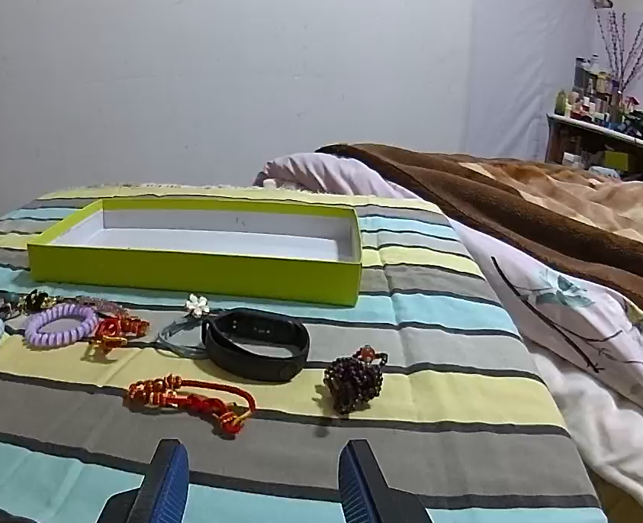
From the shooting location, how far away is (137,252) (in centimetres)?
33.9

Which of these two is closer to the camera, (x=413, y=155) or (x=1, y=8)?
(x=413, y=155)

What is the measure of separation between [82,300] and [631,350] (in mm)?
558

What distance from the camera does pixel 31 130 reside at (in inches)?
48.13

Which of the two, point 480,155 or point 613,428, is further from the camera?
point 480,155

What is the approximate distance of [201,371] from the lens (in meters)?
0.261

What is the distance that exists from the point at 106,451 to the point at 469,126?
2.138 meters

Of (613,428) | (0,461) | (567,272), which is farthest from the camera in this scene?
(567,272)

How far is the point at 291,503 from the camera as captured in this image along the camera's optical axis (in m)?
0.176

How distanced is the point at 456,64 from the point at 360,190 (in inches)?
56.18

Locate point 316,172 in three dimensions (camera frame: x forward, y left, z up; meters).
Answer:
(0.883, 0.008, 0.168)

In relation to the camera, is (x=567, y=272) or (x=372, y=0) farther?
(x=372, y=0)

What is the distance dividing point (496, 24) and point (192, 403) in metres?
2.274

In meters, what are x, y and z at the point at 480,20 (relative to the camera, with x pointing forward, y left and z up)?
(1.871, -0.750, 1.116)

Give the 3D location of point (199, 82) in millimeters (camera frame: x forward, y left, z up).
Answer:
(1430, 378, 600)

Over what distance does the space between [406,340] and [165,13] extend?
1407 mm

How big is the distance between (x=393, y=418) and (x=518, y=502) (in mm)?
81

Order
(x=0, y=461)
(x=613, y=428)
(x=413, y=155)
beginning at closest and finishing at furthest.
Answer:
(x=0, y=461) < (x=613, y=428) < (x=413, y=155)

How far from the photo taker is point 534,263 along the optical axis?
1.938ft

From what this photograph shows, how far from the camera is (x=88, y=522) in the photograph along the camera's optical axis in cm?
15.0

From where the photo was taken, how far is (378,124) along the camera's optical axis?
5.929 ft

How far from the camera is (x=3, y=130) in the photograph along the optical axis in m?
1.175

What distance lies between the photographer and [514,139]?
7.286ft
